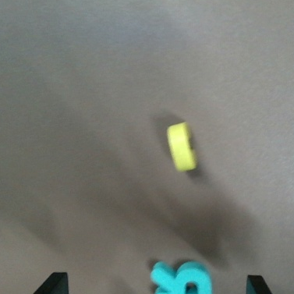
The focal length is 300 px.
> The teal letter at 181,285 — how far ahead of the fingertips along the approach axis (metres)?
Approx. 0.010m.
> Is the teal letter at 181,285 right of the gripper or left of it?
Right, that's it.
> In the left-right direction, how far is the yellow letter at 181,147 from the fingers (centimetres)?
Probably 1.3cm to the right.
